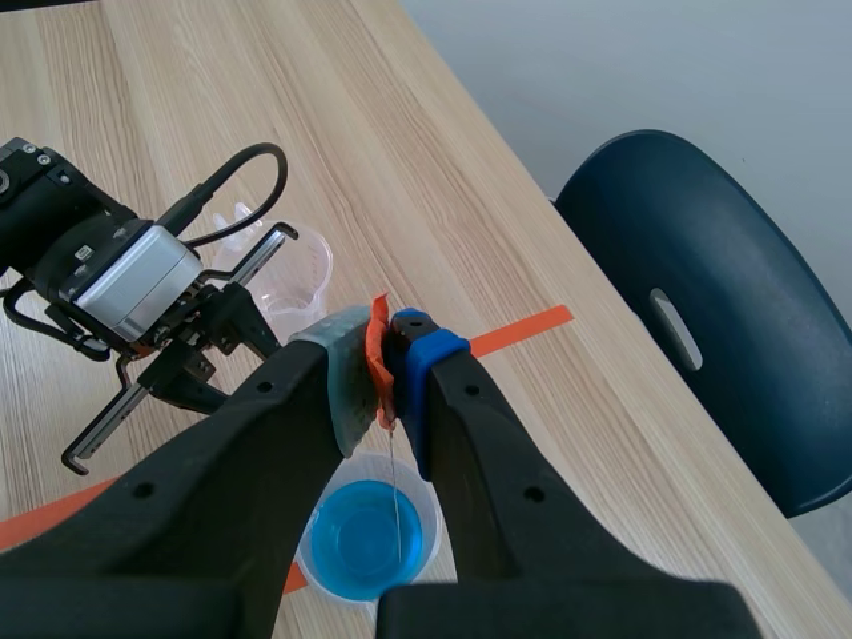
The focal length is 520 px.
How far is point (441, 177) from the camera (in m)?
0.605
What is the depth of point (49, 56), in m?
0.635
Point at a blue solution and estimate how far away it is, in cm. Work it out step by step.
Location: (353, 531)
Edge pixels: (366, 481), (366, 599)
Size in the image = 599 − 481 = 118 px
Real size ≈ 8.0 cm
Distance = focal length × real size / size in the image = 520 × 8.0 / 118 = 35.3 cm
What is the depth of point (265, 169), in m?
0.583
